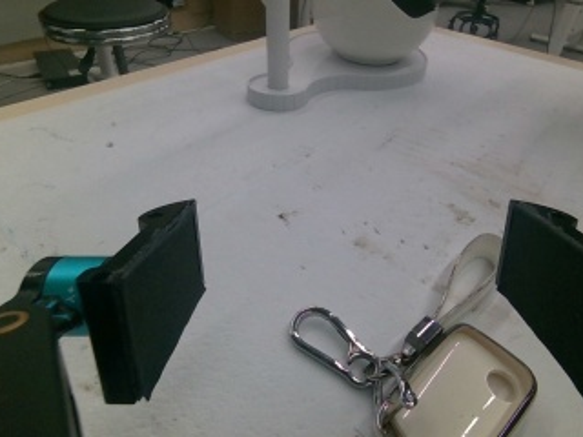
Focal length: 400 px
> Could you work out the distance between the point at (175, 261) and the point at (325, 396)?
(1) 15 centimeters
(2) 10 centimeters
(2)
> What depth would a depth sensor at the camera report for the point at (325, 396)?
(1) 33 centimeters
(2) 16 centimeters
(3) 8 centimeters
(2)
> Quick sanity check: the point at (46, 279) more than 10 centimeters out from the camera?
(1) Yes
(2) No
(2)
